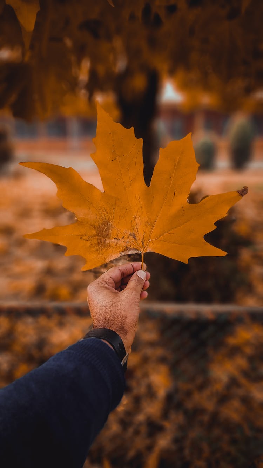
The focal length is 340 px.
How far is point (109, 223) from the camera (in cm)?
48.2
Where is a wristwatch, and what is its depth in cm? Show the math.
Location: (112, 341)
Edge pixels: (91, 328), (127, 357)
Apparent span = sqrt((127 - 91)^2 + (357 - 328)^2) = 46 px
Actual span: about 6.7 cm
Depth = focal length * actual span / apparent span = 340 * 6.7 / 46 = 49.5 cm
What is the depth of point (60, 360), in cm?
45.2
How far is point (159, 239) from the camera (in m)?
0.487
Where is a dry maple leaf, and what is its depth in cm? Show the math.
Location: (134, 201)
Edge pixels: (22, 164), (227, 209)
Apparent span = sqrt((227 - 22)^2 + (209 - 164)^2) = 210 px
Actual span: about 28.5 cm
Depth = focal length * actual span / apparent span = 340 * 28.5 / 210 = 46.1 cm
